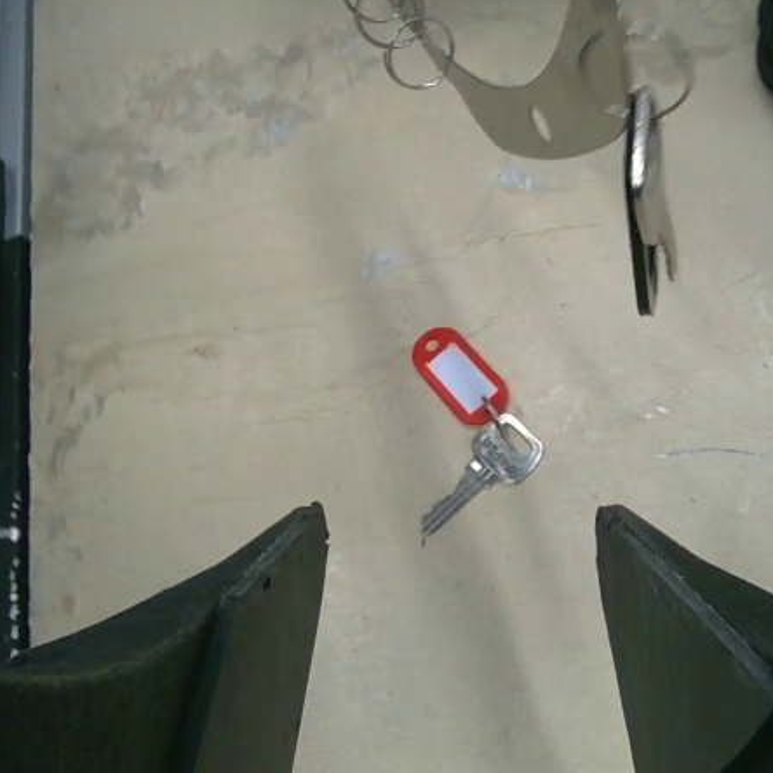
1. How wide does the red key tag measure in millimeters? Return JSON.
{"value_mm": 22}
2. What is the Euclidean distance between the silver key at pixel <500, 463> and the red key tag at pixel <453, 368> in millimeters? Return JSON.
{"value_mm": 43}
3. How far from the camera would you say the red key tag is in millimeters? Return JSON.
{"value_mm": 295}
